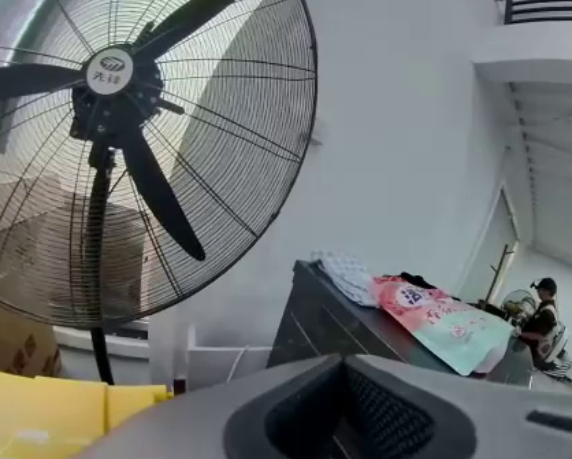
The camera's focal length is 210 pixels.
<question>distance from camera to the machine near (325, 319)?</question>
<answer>around 34.6 cm</answer>
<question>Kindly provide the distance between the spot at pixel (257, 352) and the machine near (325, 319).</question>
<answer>around 37.6 cm</answer>
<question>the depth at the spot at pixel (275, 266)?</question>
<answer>around 77.0 cm</answer>
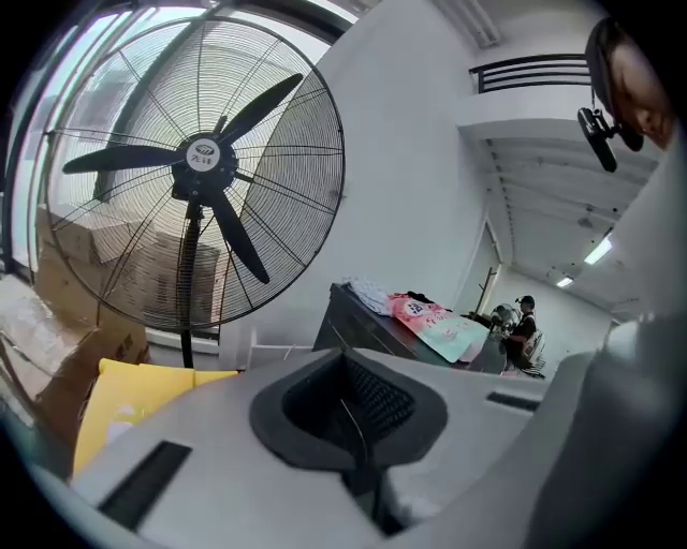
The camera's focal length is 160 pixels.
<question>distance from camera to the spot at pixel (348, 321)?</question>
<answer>around 43.5 cm</answer>
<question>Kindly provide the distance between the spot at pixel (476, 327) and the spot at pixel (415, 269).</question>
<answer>around 94.8 cm</answer>
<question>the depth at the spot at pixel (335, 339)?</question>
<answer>around 46.4 cm</answer>
